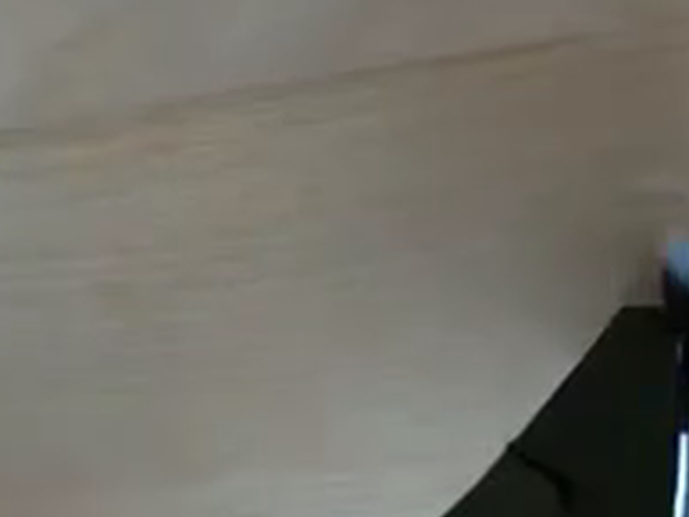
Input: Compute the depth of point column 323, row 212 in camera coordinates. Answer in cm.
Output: Depth: 10.4 centimeters.
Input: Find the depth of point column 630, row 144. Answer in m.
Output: About 0.096 meters.
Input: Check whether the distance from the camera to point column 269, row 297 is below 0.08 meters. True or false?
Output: False
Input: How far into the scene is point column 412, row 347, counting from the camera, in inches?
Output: I'd estimate 4.3 inches.
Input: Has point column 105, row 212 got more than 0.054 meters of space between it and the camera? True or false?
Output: True
